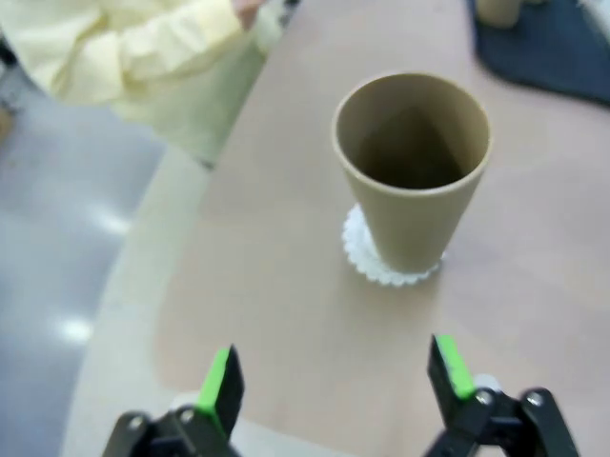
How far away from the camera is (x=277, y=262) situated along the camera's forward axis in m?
0.333

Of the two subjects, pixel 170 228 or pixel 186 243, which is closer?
pixel 186 243

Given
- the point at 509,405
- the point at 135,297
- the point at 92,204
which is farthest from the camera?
the point at 92,204

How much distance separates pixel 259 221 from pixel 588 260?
0.336 metres

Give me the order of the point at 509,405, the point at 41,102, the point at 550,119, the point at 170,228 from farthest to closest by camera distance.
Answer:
the point at 41,102, the point at 170,228, the point at 550,119, the point at 509,405

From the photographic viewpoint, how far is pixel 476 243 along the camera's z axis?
0.960 ft

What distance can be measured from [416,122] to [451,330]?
0.172 m

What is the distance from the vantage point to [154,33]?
42.6 cm

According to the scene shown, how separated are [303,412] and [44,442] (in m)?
1.729

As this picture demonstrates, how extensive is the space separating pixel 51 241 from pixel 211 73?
1.600 meters

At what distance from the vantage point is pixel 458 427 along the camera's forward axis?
7.7cm

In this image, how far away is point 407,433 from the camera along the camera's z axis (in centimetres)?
24.5

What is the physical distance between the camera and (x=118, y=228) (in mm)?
1512

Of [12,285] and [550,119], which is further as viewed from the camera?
[12,285]

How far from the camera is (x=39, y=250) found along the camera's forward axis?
1.559 metres

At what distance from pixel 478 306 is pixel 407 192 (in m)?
0.175

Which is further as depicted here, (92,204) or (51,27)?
(92,204)

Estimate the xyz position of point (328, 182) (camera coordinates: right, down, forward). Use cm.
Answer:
(2.5, -5.3, 35.4)

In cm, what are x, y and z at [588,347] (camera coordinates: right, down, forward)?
(25.6, 10.1, 22.6)

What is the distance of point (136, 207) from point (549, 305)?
1667mm

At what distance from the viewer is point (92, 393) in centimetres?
120.0

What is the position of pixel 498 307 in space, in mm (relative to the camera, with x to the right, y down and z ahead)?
(169, 64, 265)

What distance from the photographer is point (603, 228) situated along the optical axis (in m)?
0.260
